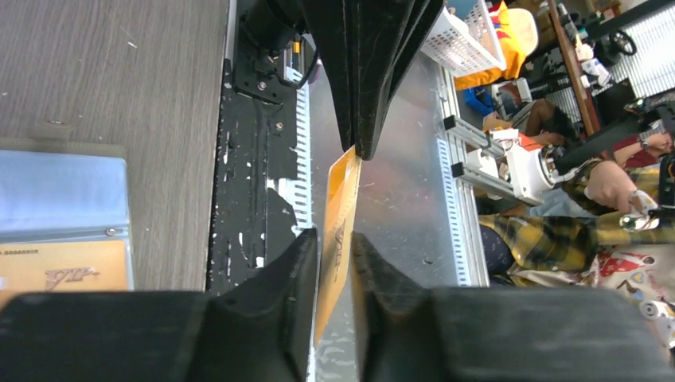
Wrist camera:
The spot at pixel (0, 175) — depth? 0.250 metres
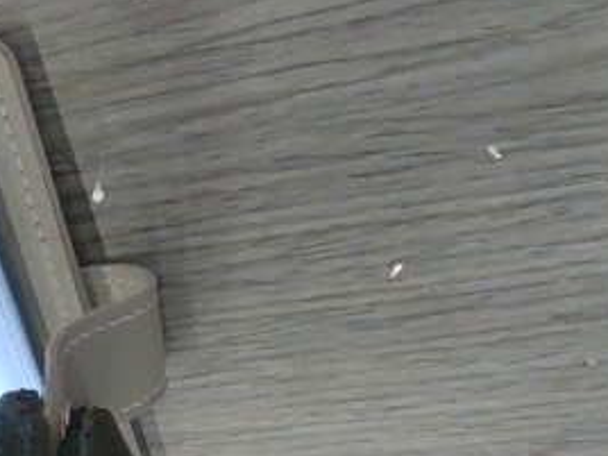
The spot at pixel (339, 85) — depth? 0.152 metres
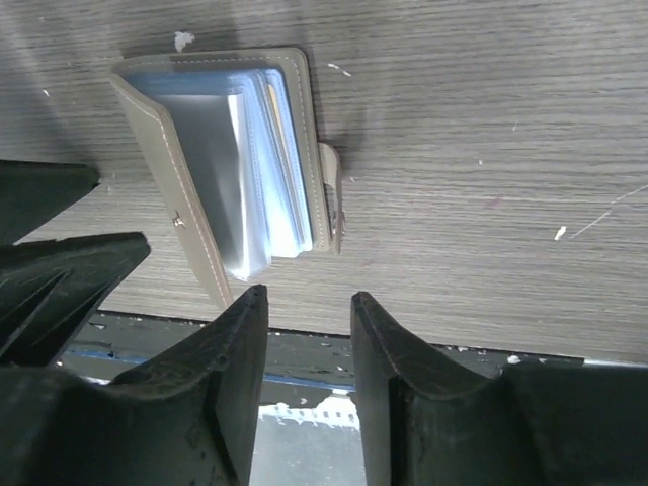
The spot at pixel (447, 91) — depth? 0.169 metres
